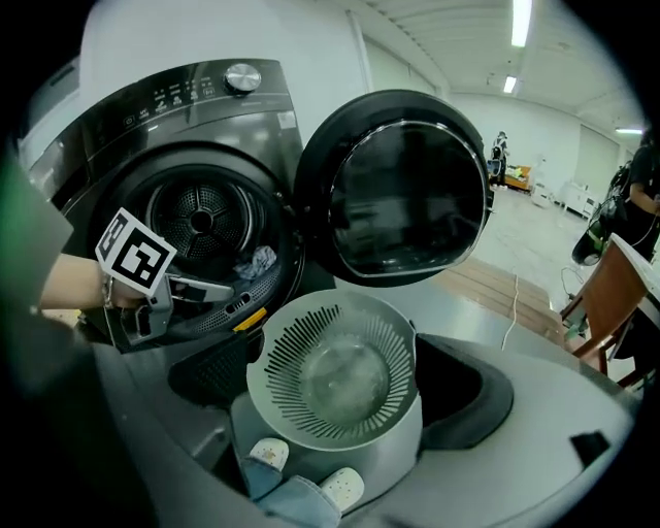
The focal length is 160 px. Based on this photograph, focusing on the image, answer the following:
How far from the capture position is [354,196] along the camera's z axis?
0.847ft

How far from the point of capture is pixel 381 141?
0.203m

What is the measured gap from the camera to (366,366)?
0.468 metres

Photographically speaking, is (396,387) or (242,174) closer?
(242,174)

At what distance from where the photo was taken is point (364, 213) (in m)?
0.277

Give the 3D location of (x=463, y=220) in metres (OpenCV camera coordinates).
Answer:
(0.298, -0.089, 0.274)

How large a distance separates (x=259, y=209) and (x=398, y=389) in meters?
0.836

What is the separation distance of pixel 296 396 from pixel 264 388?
0.155 m

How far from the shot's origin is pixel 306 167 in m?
0.251

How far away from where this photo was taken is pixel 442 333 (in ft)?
1.592

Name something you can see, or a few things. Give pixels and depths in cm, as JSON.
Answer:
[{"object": "clothing", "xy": [253, 263], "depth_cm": 50.8}]

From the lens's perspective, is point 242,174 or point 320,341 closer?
point 242,174

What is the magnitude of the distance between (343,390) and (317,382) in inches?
3.73

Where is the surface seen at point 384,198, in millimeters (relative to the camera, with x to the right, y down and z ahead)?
(100, -112, 261)

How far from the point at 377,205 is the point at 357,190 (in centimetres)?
4.9

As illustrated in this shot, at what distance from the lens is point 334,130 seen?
0.209m

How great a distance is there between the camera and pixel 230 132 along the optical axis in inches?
7.57

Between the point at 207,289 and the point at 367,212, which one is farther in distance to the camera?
the point at 367,212
